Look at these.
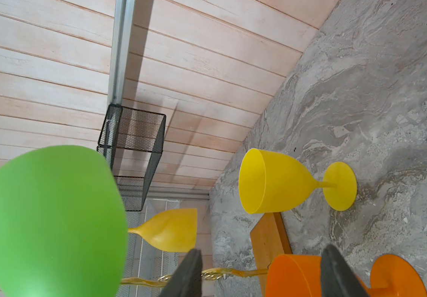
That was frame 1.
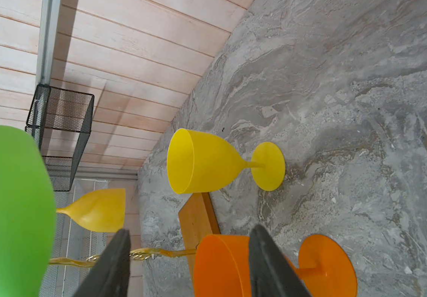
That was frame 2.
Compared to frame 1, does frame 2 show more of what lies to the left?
no
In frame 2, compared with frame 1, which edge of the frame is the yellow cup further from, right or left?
right
